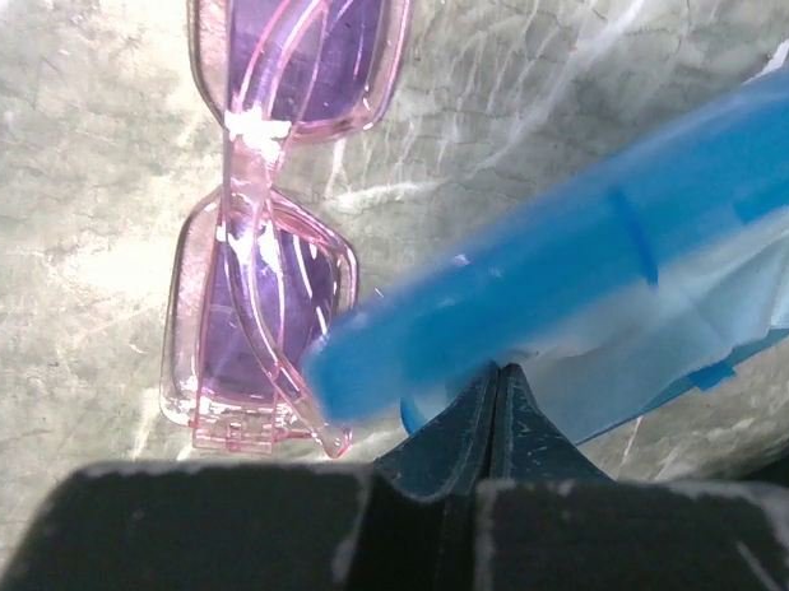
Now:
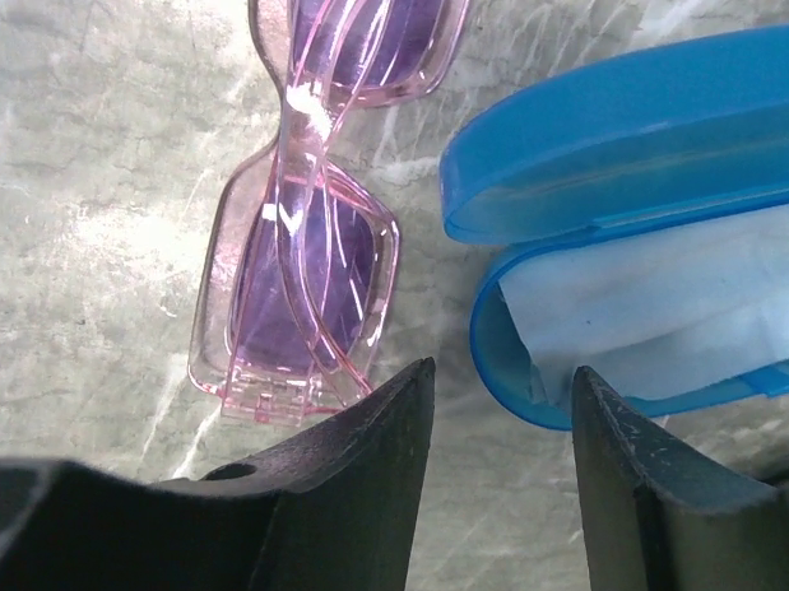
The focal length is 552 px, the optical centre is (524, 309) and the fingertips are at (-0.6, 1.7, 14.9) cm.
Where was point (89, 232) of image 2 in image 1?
[55, 278]
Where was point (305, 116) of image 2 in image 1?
[253, 154]
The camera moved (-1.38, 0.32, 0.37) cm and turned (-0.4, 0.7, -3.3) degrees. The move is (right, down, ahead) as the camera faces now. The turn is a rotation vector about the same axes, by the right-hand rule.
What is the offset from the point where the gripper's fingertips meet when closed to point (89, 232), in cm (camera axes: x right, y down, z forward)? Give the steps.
Match in image 1: (55, 278)
Lens distortion: small
Corrected for the turn = (55, 278) rotated by (0.4, -0.7, 3.3) degrees = (46, 246)
Parallax in x = 46 − 89 = -43 px
Pixels from centre = 46 − 524 = -478 px
Depth = (focal length × move right − pixels from centre × move ahead) / parallax = (552 × (-1.38) − (-478) × 0.37) / (-43) = (-761.76 − (-176.86)) / (-43) = -584.9 / (-43) = 13.6 cm
Right of the camera ≈ -10.9 cm
Down from the camera ≈ -1.9 cm
From the fingertips = (right, down, depth) − fingertips = (-10.9, -1.9, 13.6) − (-0.6, 1.7, 14.9) = (-10.3, -3.6, -1.3) cm
Between the fingers? no
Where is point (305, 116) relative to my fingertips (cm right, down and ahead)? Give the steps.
Match in image 1: (253, 154)
Lens distortion: small
Corrected for the turn = (253, 154) rotated by (0.4, -0.7, 3.3) degrees = (254, 133)
Parallax in x = 254 − 305 = -51 px
Pixels from centre = 254 − 524 = -270 px
Depth = (focal length × move right − pixels from centre × move ahead) / parallax = (552 × (-1.38) − (-270) × 0.37) / (-51) = (-761.76 − (-99.9)) / (-51) = -661.86 / (-51) = 13.0 cm
Right of the camera = (x − centre x) × depth / focal length = (305 − 524) × 13.0 / 552 = -5.2 cm
Down from the camera = (y − centre y) × depth / focal length = (116 − 309) × 13.0 / 552 = -4.5 cm
From the fingertips = (right, down, depth) − fingertips = (-5.2, -4.5, 13.0) − (-0.6, 1.7, 14.9) = (-4.6, -6.2, -1.9) cm
Between the fingers? no
